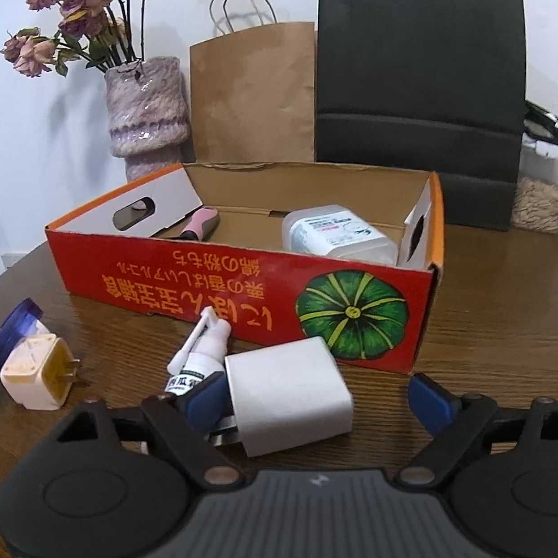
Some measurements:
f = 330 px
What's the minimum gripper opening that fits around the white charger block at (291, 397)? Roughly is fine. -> About 49 mm
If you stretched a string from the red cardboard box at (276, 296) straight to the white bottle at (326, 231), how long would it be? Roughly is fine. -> About 89 mm
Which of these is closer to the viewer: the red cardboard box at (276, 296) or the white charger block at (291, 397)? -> The white charger block
